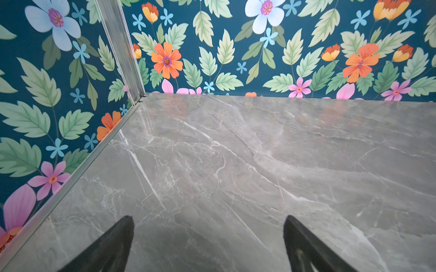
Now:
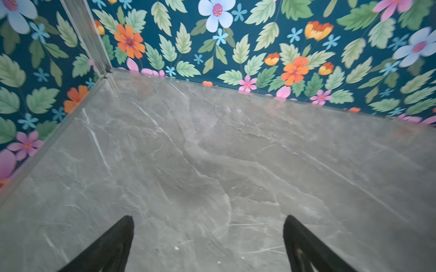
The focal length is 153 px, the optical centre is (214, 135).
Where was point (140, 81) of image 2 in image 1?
[179, 99]
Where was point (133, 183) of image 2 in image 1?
[200, 219]
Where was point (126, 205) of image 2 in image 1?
[197, 258]
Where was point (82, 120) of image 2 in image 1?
[120, 141]
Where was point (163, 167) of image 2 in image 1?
[237, 190]
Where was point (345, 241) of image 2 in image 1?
out of view
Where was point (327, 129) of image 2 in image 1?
[431, 124]
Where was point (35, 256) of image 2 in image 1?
out of view
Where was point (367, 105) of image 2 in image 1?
out of view
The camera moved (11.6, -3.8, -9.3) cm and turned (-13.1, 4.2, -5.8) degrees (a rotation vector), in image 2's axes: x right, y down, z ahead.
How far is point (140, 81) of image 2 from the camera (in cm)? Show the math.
Same point in image 1: (179, 99)
Lens distortion: small
Corrected for the turn = (179, 99) rotated by (13.1, -4.2, 5.8) degrees = (169, 54)
Shift in x = 169 - 140 = 29 px
Pixels from centre = 169 - 214 = -45 px
Depth = (focal length * move right - pixels from centre * move ahead) / shift = (153 * 11.6 - (-45) * (-9.3)) / 29 = (1774.8 - 418.5) / 29 = 1356.3 / 29 = 46.8 cm
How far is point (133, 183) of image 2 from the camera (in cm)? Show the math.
Same point in image 1: (200, 219)
Lens distortion: small, but non-square pixels can throw off triangulation
Depth: about 29.0 cm
